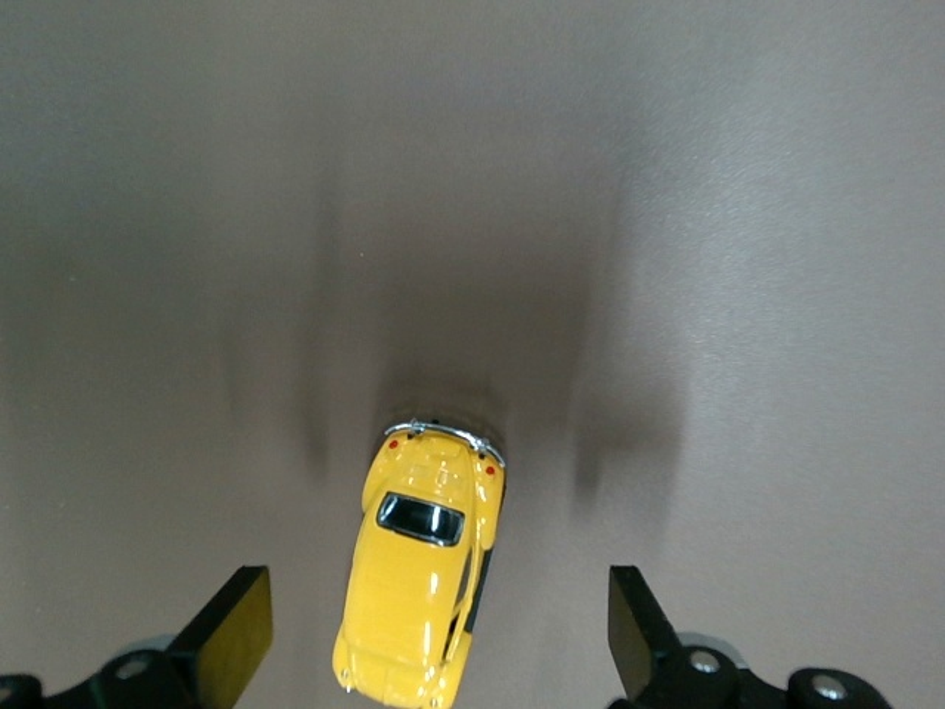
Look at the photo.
**Say the depth of the yellow beetle car. Round it.**
About 0.18 metres

**Please give the horizontal and the vertical move that line up the jaws with the yellow beetle car. Round it.**
Left by 0.00 metres, then up by 0.02 metres

